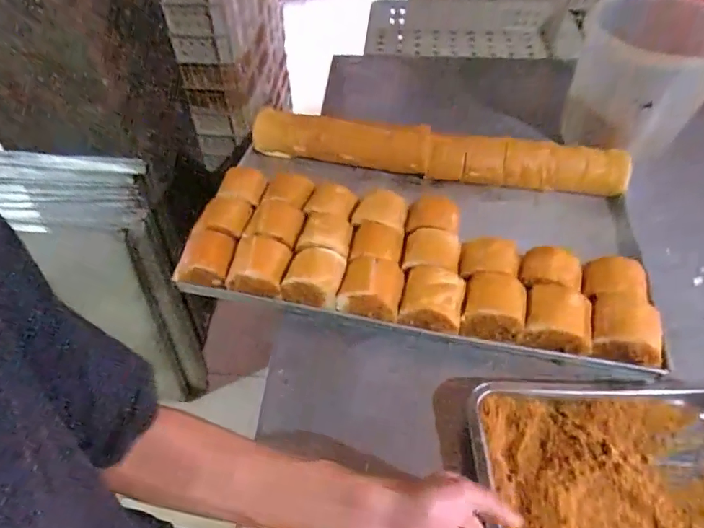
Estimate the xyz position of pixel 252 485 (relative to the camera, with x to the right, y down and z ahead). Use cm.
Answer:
(-8.1, 18.0, 37.6)

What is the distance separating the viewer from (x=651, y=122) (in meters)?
0.97

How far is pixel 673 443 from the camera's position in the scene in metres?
0.59

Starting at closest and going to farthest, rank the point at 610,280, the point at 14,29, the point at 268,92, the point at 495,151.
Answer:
the point at 610,280
the point at 495,151
the point at 14,29
the point at 268,92

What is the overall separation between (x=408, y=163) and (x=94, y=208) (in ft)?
2.45

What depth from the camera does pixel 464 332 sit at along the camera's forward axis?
25.79 inches

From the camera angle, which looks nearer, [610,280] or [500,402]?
[500,402]

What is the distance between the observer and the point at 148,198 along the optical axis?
1.13m

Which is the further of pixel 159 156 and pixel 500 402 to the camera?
pixel 159 156

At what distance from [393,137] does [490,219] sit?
0.25 metres

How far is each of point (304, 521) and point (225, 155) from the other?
1450 mm

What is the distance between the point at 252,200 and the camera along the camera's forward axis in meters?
0.81

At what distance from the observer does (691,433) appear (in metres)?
0.59

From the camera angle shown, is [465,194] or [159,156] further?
[159,156]

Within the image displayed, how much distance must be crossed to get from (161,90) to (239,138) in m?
0.29

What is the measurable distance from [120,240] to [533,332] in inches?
36.90

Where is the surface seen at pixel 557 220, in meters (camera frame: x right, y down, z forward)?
(0.392, -0.084, 0.907)

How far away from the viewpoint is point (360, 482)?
0.38m

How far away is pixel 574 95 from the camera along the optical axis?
1075mm

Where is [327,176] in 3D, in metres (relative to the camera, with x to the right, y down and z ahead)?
(-0.052, -0.182, 0.960)

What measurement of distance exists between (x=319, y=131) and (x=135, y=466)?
70.9 cm

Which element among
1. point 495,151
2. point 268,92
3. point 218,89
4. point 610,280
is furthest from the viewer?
point 268,92

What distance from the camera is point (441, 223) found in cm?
72.7
